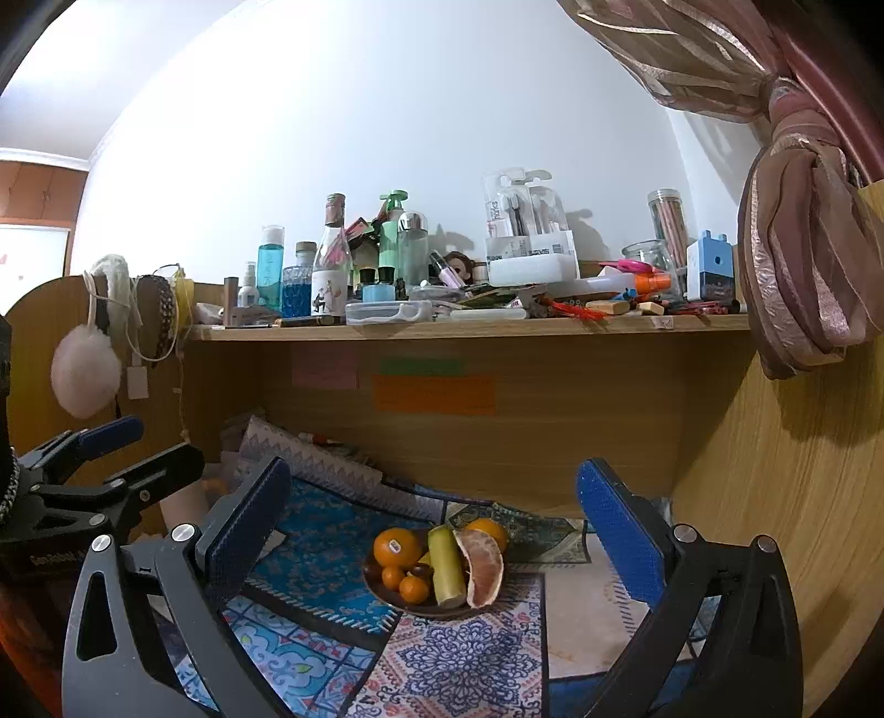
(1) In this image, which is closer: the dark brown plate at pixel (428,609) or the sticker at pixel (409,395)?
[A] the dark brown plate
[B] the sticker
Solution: [A] the dark brown plate
